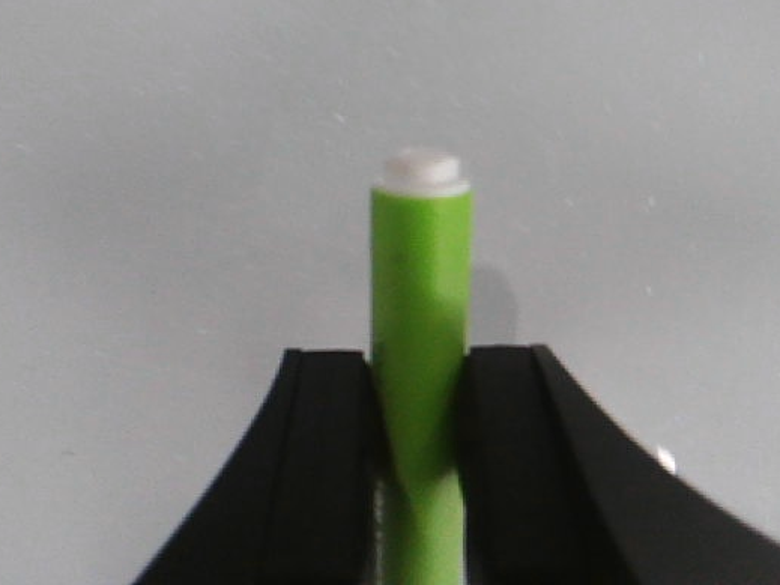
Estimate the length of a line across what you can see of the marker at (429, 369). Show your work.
True span ~ 1.3 cm
Opposite edges: (373, 369), (460, 369)
Apparent span = 460 - 373 = 87 px
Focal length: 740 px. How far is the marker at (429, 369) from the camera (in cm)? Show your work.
Distance = focal length * true span / apparent span = 740 * 1.3 / 87 = 11.1 cm
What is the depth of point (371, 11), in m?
0.145
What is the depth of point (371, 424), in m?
0.105
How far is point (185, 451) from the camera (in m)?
0.157
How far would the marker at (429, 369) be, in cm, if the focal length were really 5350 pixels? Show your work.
Distance = focal length * true span / apparent span = 5350 * 1.3 / 87 = 79.9 cm
